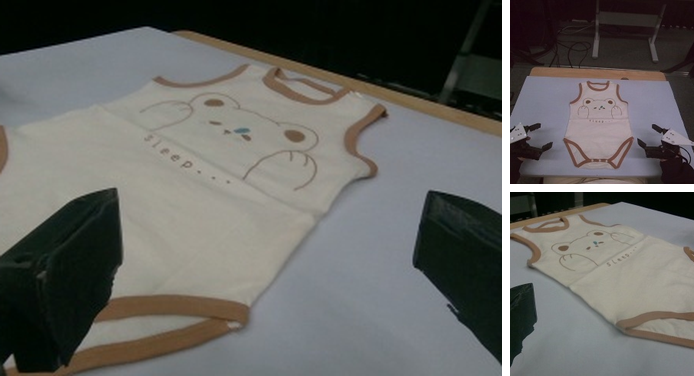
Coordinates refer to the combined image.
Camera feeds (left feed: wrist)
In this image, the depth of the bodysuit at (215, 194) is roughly 264 millimetres.
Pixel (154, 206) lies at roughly 249 millimetres from the camera.
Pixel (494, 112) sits 1729 millimetres from the camera.
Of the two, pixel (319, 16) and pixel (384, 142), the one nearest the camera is pixel (384, 142).
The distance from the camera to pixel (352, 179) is 289 millimetres.
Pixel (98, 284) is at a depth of 71 millimetres.
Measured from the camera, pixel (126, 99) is 392 millimetres away.
